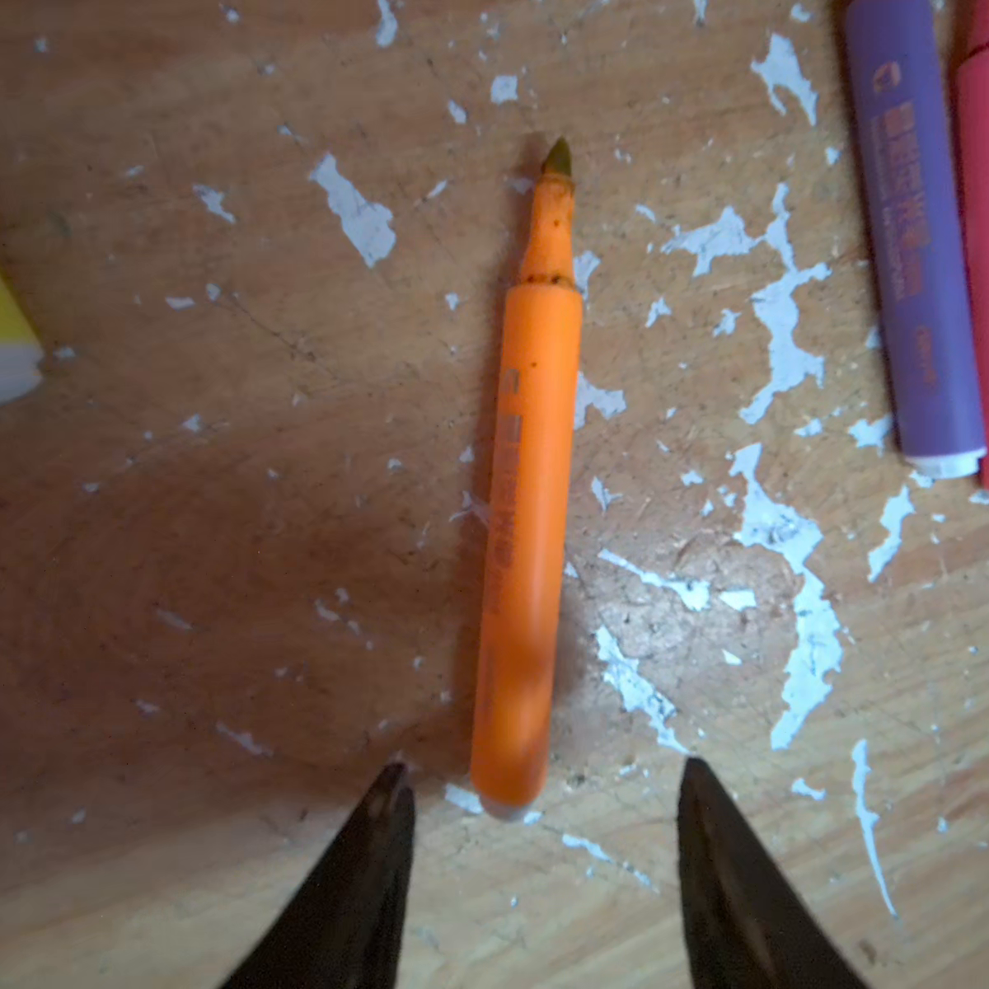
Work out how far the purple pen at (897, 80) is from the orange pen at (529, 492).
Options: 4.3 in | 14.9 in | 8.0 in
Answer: 4.3 in
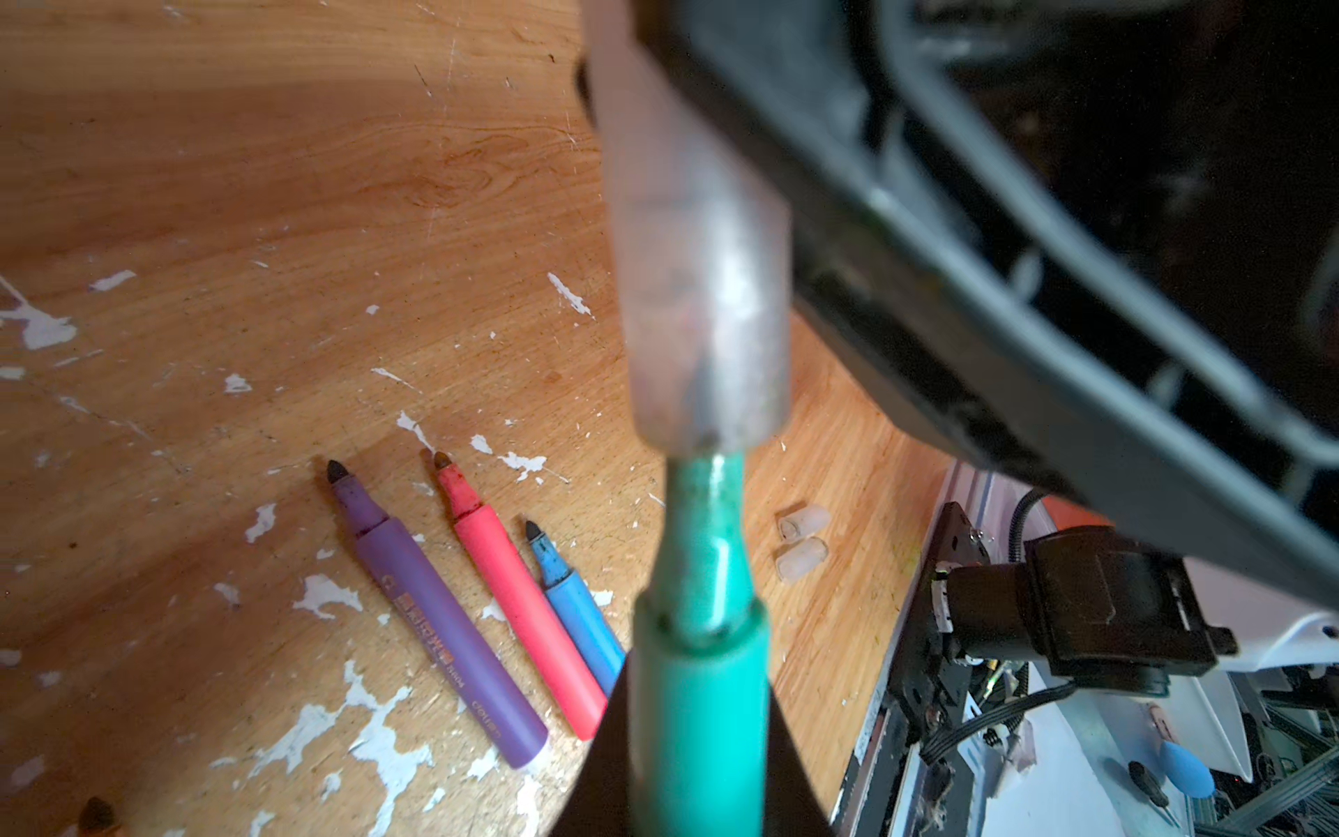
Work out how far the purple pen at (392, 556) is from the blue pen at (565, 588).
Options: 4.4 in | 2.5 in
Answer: 2.5 in
